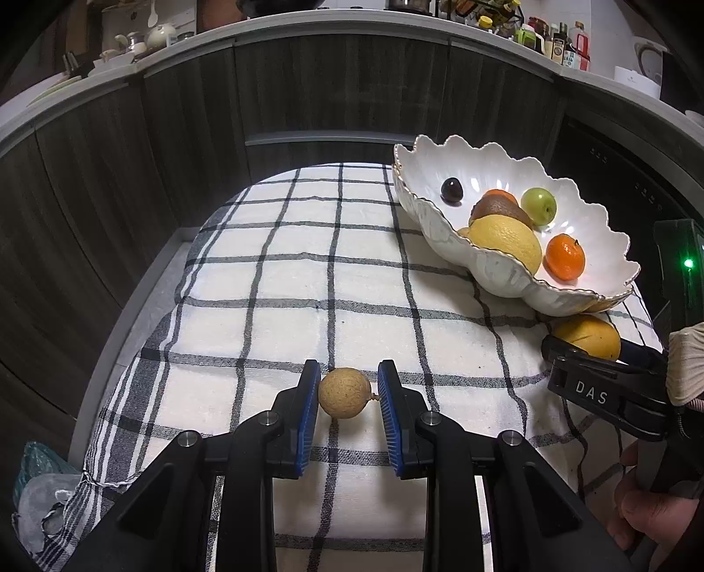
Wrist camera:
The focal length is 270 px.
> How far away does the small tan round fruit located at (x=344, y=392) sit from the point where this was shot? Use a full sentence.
The picture puts the small tan round fruit located at (x=344, y=392) at a depth of 107 millimetres.
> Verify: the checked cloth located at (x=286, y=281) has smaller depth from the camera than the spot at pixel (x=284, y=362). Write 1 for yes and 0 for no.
0
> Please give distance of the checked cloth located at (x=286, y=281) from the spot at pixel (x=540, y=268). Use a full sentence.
Between the checked cloth located at (x=286, y=281) and the spot at pixel (x=540, y=268), the distance is 245 millimetres.
